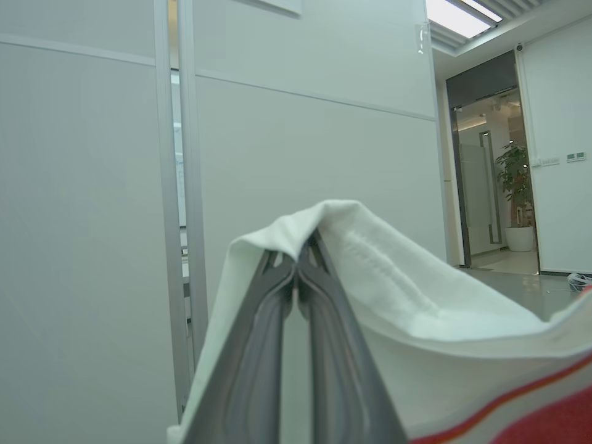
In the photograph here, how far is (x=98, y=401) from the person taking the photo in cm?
57.7

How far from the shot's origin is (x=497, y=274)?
367.9cm

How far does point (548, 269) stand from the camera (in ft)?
10.540

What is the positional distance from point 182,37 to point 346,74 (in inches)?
20.44

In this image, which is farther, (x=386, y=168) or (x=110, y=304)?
(x=386, y=168)

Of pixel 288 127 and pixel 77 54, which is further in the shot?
pixel 288 127

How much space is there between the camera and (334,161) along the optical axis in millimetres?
925

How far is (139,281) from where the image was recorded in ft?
2.052

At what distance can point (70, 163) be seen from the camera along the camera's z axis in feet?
1.844

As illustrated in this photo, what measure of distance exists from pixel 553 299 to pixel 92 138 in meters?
3.328

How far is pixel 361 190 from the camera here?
38.53 inches

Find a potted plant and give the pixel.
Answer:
[513, 179]

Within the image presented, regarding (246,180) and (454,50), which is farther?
(454,50)

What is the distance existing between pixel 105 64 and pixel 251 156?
37.5 cm

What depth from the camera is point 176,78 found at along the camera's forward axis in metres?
0.674

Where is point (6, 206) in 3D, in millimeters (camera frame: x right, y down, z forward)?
(-524, -27, 505)

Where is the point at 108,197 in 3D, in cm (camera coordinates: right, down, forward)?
(-38.5, -5.0, 59.8)

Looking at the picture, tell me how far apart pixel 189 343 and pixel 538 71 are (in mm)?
4089
